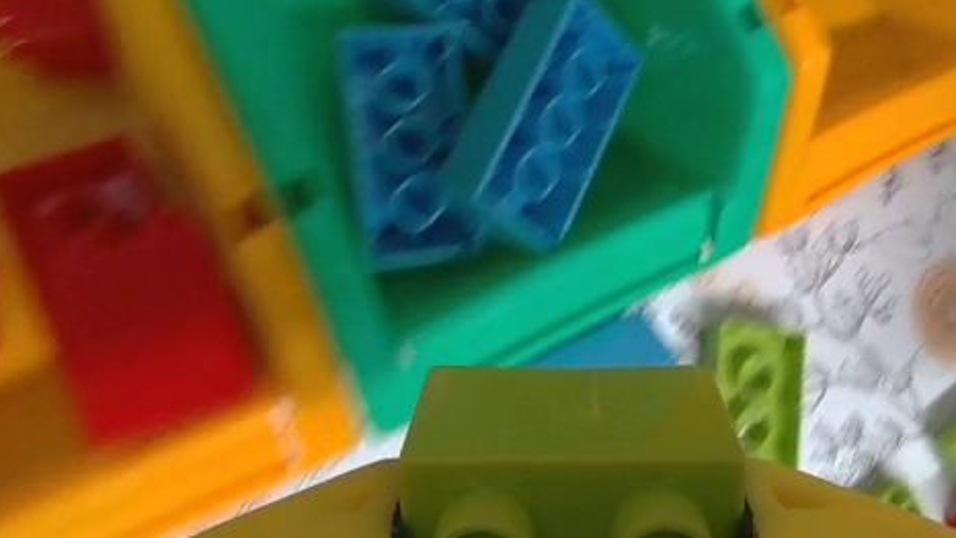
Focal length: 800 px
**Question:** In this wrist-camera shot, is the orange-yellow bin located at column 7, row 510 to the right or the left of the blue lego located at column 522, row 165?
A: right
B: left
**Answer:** B: left

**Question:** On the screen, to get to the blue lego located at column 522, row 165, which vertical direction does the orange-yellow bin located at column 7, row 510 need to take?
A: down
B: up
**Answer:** B: up

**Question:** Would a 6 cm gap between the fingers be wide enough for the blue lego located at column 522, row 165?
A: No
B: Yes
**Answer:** B: Yes

